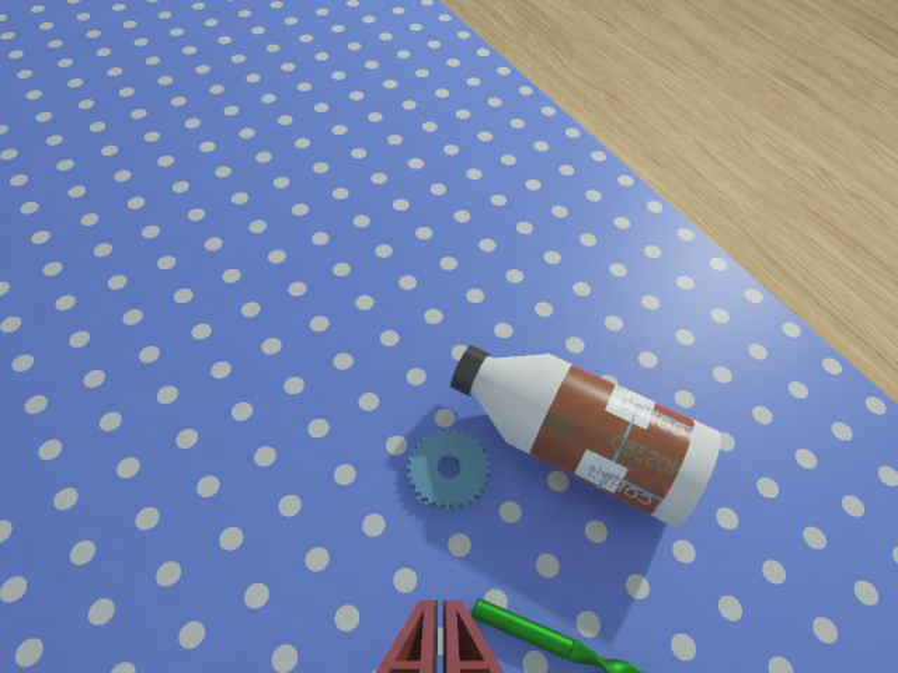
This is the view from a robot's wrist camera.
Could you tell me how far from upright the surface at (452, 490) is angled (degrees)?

90 degrees

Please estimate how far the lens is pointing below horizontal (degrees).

56 degrees

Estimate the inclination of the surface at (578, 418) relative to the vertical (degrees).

65 degrees

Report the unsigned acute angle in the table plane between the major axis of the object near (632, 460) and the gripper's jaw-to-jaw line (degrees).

28 degrees

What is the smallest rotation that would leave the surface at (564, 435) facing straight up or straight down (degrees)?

48 degrees

